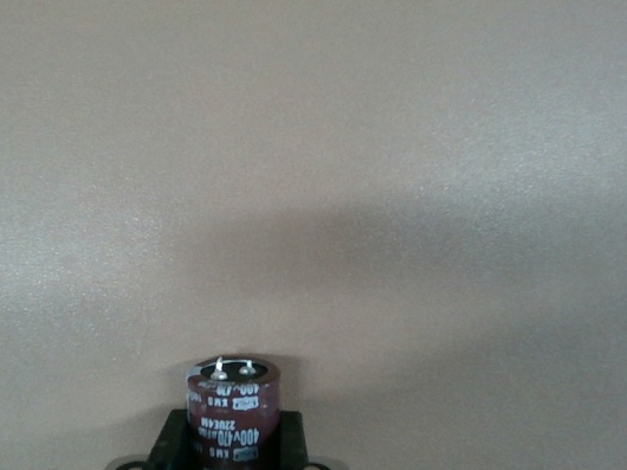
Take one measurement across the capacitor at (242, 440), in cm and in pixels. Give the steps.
Actual size ≈ 2.6 cm
Edges: (192, 440), (276, 440)
Size in the image = 276 − 192 = 84 px
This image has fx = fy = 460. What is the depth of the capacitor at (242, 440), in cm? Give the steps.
Depth = focal length × actual size / size in the image = 460 × 2.6 / 84 = 14.2 cm
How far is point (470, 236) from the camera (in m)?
0.165
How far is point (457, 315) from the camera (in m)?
0.167
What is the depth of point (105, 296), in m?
0.167
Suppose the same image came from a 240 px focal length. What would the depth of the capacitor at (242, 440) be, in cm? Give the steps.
Depth = focal length × actual size / size in the image = 240 × 2.6 / 84 = 7.4 cm
